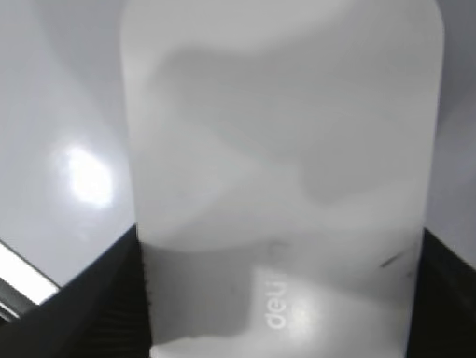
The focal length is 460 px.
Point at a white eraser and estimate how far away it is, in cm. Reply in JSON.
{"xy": [283, 152], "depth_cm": 9.1}
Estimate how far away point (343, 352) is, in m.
0.103
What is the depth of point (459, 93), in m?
0.122
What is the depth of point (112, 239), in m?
0.149
